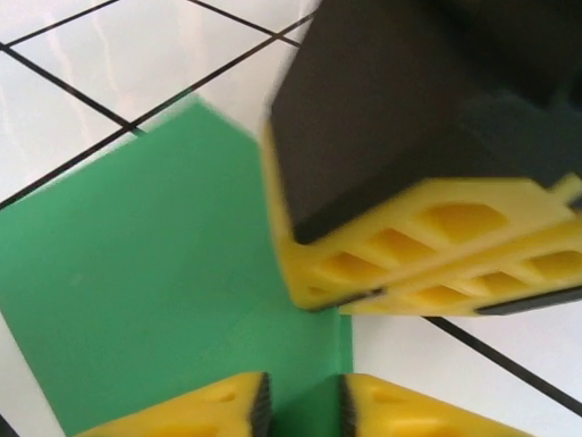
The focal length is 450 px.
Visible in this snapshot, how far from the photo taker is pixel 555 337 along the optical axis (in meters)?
0.133

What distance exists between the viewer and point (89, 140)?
0.617 feet

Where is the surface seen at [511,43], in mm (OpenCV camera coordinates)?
(24, -19, 49)

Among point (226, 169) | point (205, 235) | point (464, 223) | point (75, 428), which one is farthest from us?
point (226, 169)

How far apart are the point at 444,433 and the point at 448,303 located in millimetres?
29

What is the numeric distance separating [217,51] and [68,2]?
0.104 meters

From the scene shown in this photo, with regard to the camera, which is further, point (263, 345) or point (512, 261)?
point (263, 345)

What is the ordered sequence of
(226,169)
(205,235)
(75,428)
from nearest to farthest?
(75,428)
(205,235)
(226,169)

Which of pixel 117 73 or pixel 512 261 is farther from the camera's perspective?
pixel 117 73

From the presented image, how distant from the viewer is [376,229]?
0.064 metres

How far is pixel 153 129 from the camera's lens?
0.189 metres

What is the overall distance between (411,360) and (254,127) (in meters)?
0.116

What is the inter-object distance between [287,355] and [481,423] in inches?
2.55

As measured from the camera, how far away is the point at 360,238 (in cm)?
6.7

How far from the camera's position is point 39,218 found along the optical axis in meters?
0.158

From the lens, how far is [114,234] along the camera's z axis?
153 mm

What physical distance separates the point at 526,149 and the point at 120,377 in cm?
11.5

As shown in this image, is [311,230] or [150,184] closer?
[311,230]

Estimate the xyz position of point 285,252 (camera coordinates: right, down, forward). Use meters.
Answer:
(-0.001, 0.006, 0.075)

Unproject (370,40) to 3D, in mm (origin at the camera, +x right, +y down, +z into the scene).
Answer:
(11, -25, 64)

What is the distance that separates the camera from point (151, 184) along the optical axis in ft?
0.552

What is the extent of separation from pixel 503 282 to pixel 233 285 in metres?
0.082

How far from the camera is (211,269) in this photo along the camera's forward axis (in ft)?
0.470
